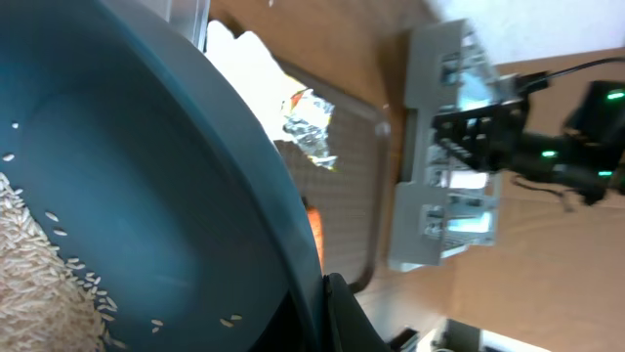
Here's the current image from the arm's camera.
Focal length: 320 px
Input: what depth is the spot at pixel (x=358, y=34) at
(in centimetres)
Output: 48.8 cm
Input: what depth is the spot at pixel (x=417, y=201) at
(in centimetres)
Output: 59.5 cm
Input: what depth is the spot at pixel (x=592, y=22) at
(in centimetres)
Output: 70.2 cm
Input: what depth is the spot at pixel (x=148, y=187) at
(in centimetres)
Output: 12.9 cm
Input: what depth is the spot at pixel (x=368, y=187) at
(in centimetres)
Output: 53.7 cm
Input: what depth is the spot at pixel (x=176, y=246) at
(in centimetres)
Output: 13.6 cm
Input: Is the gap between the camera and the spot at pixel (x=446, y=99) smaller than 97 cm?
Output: Yes
